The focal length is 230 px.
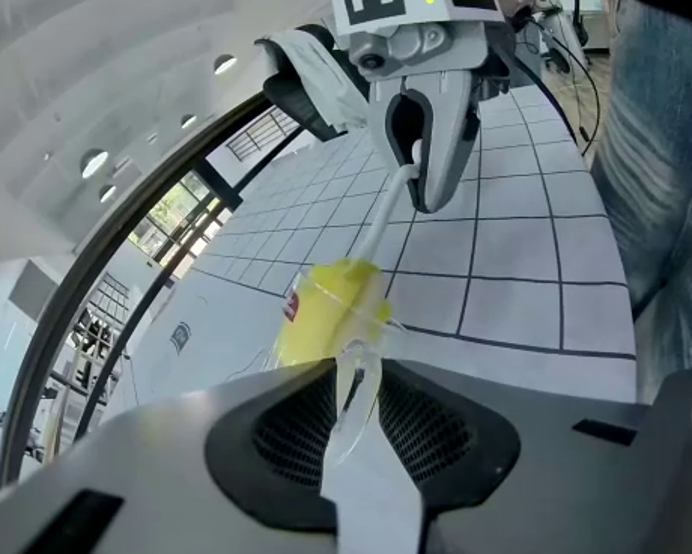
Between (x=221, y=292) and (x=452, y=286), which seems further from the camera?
(x=221, y=292)

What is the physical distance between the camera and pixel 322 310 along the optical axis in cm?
13.0

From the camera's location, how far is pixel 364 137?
0.485 m

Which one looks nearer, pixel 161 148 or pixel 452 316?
pixel 452 316

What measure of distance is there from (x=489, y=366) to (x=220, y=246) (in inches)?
23.05

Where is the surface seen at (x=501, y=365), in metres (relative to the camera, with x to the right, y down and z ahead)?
(0.098, 0.058, 0.124)

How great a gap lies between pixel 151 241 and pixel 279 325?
6.609 meters

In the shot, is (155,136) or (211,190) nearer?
(211,190)

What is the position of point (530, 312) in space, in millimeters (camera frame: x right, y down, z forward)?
(125, 27, 130)

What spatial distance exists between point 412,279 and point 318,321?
0.342ft

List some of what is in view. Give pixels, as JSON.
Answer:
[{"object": "cup", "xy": [349, 363]}]

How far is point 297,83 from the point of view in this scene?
0.579 m

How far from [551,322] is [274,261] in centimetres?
33.3

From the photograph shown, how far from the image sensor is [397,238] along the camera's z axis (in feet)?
0.769

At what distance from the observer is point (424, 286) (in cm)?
18.7

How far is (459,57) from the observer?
0.085 meters

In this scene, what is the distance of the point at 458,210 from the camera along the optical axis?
21.3cm

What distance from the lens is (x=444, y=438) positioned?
0.193 ft
